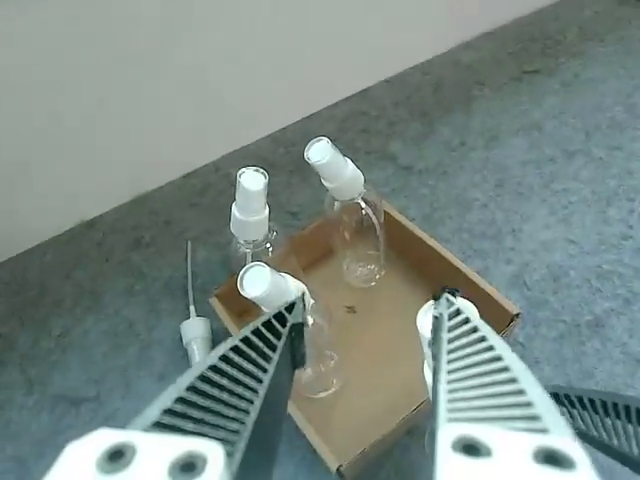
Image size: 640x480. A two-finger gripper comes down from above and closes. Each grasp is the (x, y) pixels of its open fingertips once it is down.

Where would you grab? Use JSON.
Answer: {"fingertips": [[301, 168], [381, 181]]}

